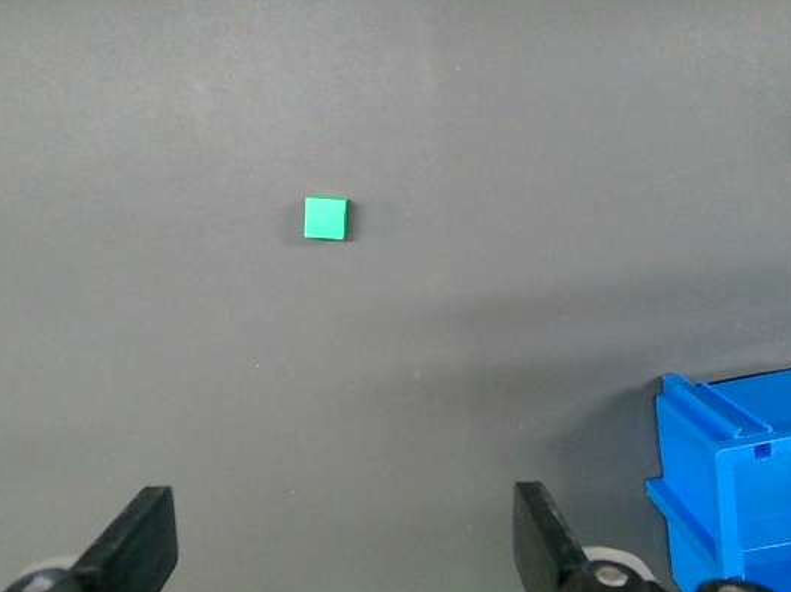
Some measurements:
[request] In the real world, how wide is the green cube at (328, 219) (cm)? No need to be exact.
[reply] 4 cm
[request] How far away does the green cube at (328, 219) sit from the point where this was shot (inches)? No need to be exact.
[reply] 21 in
